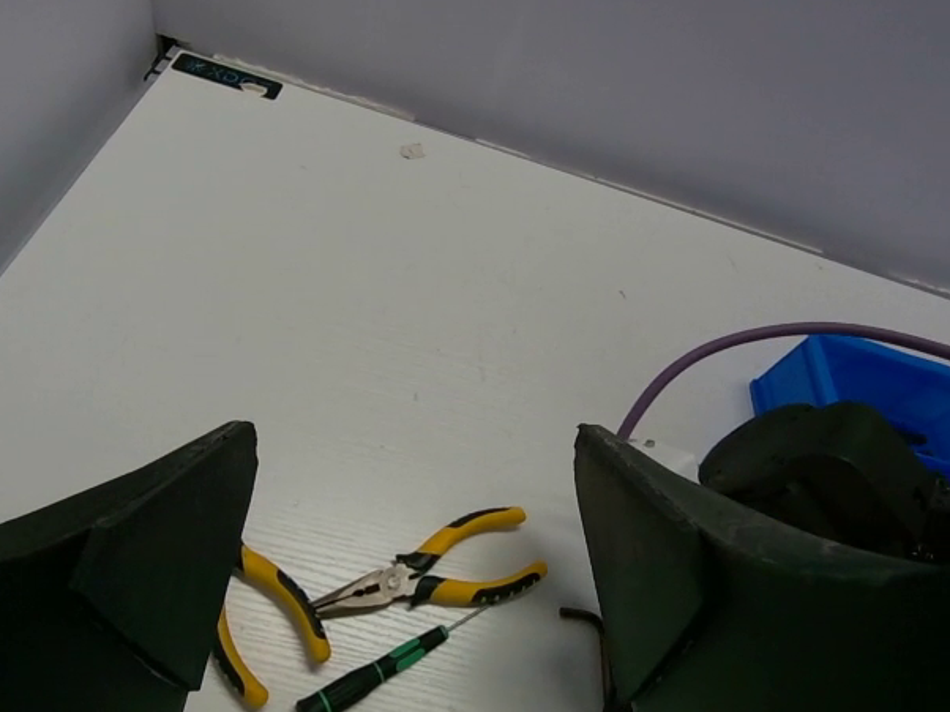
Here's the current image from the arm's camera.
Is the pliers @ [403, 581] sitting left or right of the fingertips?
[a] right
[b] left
b
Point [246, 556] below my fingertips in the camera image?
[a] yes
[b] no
a
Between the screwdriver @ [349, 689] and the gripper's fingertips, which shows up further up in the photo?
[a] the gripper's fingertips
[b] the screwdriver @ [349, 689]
a
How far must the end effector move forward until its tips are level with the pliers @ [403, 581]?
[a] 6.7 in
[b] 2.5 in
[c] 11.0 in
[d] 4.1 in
b
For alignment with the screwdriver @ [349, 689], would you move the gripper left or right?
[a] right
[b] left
b
